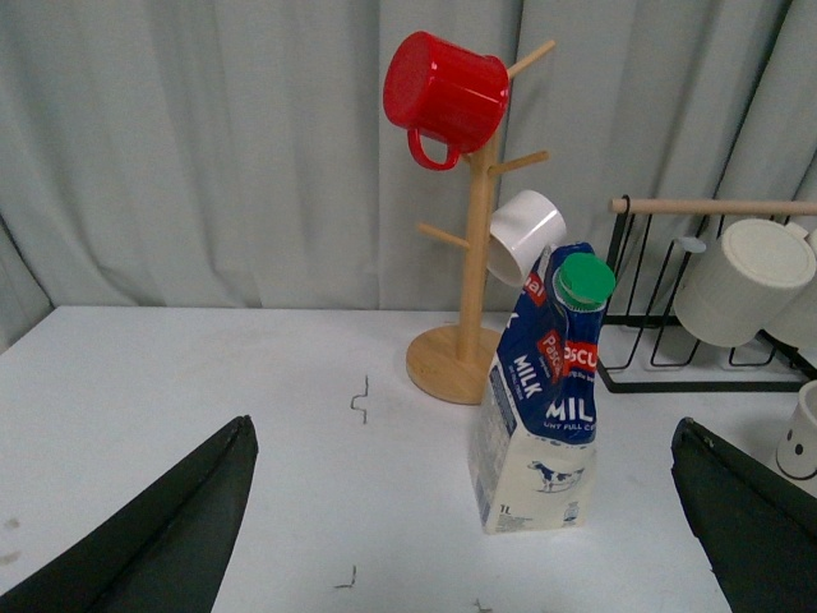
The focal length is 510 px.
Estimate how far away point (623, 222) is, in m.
0.482
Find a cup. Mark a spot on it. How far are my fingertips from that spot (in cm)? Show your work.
Where the fingertips would meet: at (453, 422), depth ≈ 10.2 cm
Cup: at (447, 90), depth ≈ 34.9 cm
Forward = object depth − fingertip depth = 34.9 − 10.2 = 24.7 cm
Right of the fingertips ≈ 1.8 cm
Down from the fingertips ≈ -17.6 cm
Total distance = √(forward² + right² + down²) = √(24.7² + 1.8² + (-17.6)²) = 30.4 cm
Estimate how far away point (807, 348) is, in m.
0.487
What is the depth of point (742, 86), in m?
0.479
